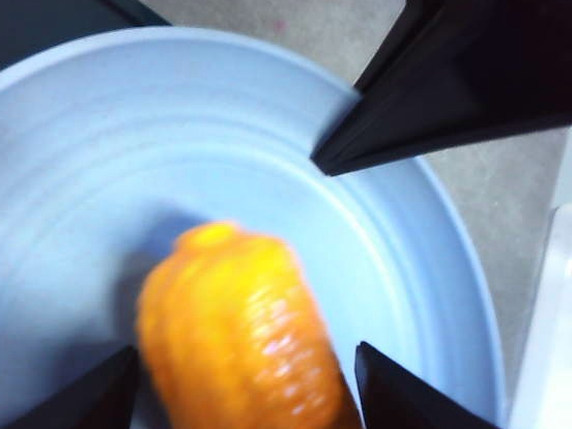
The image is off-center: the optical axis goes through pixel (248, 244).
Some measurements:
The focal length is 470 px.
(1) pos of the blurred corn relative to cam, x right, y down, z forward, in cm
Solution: [-0.1, 2.4, 10.0]
